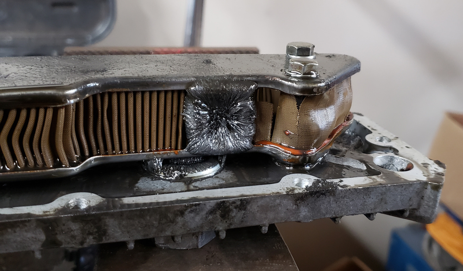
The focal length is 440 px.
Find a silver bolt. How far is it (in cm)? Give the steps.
Position in the image: (303, 66)
Edge pixels: (289, 65), (317, 68)
Size in pixels = sqrt((317 - 289)^2 + (68 - 65)^2) = 28 px
Real size: about 1.1 cm
Depth = focal length * real size / size in pixels = 440 * 1.1 / 28 = 17.3 cm
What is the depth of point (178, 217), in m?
0.16
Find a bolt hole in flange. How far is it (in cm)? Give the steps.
Position in the image: (393, 163)
Edge pixels: (373, 159), (412, 166)
Size in pixels = sqrt((412 - 373)^2 + (166 - 159)^2) = 40 px
Real size: about 1.7 cm
Depth = focal length * real size / size in pixels = 440 * 1.7 / 40 = 18.7 cm
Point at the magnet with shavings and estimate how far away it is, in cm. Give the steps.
Position in the image: (219, 116)
Edge pixels: (205, 154), (233, 80)
Size in pixels = sqrt((233 - 205)^2 + (154 - 80)^2) = 79 px
Real size: about 3.1 cm
Depth = focal length * real size / size in pixels = 440 * 3.1 / 79 = 17.3 cm
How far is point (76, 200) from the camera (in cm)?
15.6
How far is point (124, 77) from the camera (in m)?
0.16
